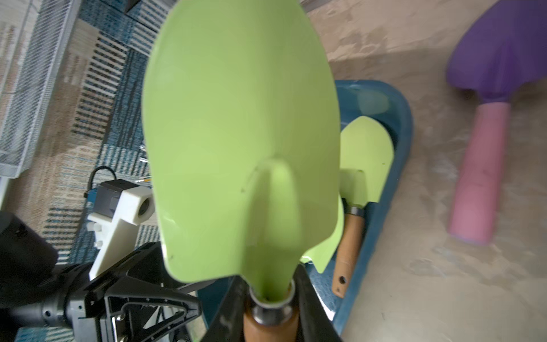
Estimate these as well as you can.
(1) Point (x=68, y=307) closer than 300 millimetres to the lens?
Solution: yes
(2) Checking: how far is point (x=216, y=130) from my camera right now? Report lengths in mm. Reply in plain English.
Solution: The distance from the camera to point (x=216, y=130) is 55 millimetres.
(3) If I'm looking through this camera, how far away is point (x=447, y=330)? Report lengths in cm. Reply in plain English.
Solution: From the lens, point (x=447, y=330) is about 16.1 centimetres away.
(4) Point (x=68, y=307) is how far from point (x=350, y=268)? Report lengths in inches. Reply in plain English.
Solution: Between point (x=350, y=268) and point (x=68, y=307), the distance is 11.2 inches.
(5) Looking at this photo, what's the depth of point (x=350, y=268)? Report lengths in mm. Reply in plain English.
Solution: In camera coordinates, point (x=350, y=268) has a depth of 206 millimetres.
